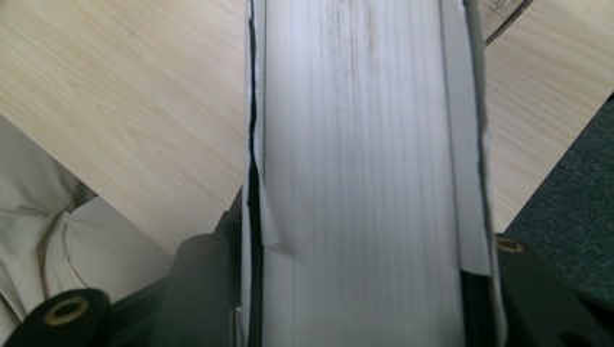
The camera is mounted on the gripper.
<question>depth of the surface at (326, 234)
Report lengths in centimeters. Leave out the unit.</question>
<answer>6.7</answer>
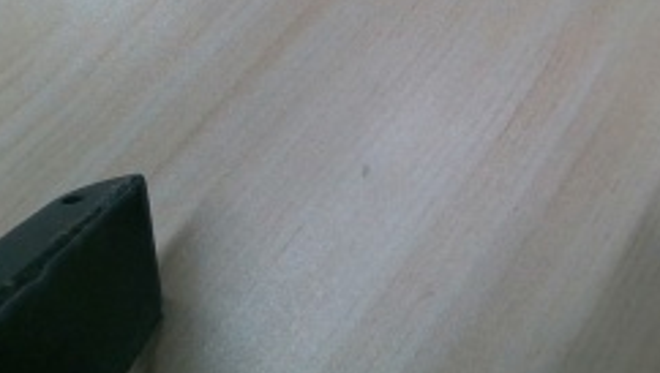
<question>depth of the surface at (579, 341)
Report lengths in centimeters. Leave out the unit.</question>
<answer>9.4</answer>
